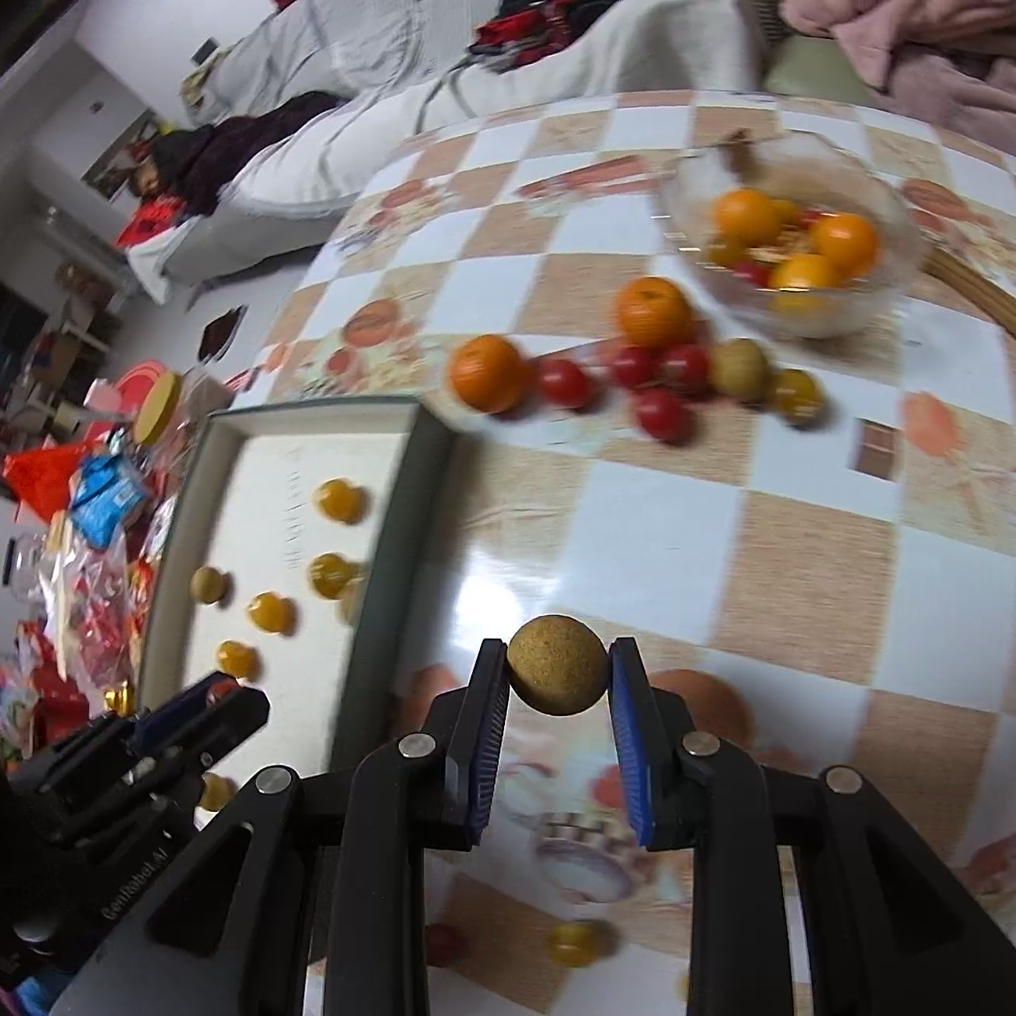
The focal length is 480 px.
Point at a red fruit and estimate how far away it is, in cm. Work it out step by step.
Position in the image: (660, 414)
Endpoints: (661, 388), (661, 441)
Size in pixels = 441 - 388 = 53 px
Physical size ≈ 2.1 cm
Distance from the camera = focal length · physical size / size in pixels = 480 · 2.1 / 53 = 19.0 cm
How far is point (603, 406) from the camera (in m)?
0.210
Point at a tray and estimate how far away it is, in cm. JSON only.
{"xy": [248, 520], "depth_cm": 26.9}
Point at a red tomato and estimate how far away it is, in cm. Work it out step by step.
Position in the image: (565, 386)
Endpoints: (539, 383), (591, 383)
Size in pixels = 591 - 539 = 52 px
Physical size ≈ 2.3 cm
Distance from the camera = focal length · physical size / size in pixels = 480 · 2.3 / 52 = 21.2 cm
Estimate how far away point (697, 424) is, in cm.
19.3
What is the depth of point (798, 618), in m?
0.159
